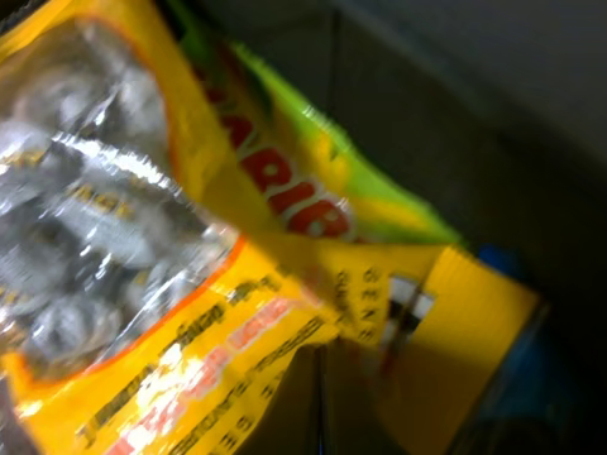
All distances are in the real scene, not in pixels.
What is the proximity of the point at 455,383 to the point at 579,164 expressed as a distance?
55 millimetres

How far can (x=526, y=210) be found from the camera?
0.09 meters

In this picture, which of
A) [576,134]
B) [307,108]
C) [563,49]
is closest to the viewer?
[576,134]

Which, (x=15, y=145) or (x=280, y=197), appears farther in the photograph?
(x=280, y=197)

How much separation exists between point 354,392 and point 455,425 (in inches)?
1.57

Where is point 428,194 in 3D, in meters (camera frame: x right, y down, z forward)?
(0.034, -0.009, 0.110)

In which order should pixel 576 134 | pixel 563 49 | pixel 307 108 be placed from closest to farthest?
pixel 576 134 → pixel 563 49 → pixel 307 108

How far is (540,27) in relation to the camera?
0.10 meters

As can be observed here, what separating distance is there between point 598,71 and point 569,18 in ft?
0.09

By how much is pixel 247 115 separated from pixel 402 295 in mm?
88

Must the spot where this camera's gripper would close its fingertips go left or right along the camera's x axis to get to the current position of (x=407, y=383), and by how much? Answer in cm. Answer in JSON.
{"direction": "right", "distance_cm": 2.3}

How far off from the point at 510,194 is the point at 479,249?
2.5 centimetres

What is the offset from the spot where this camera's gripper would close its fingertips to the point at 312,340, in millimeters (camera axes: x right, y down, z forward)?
(0, -9, -2)

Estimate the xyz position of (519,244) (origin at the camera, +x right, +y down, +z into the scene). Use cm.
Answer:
(5.1, 0.4, 9.5)

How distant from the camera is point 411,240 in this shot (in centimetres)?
12.7

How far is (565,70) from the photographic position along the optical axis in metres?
0.09

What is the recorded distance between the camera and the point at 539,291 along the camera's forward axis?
10.0 centimetres

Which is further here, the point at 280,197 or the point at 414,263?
the point at 280,197

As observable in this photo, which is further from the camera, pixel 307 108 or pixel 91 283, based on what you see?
pixel 307 108

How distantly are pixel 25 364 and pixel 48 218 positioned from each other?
0.114 ft

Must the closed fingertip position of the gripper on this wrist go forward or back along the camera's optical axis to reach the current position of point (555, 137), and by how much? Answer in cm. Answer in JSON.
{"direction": "back", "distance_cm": 2.0}

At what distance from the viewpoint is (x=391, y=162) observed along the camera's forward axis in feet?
0.37

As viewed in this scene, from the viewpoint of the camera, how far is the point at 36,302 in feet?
0.32

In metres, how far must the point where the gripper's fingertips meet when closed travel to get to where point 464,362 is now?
0.04

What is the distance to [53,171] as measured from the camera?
99mm

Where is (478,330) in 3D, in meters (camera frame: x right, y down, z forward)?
(0.043, 0.025, 0.099)

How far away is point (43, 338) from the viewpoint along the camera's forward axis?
3.82 inches
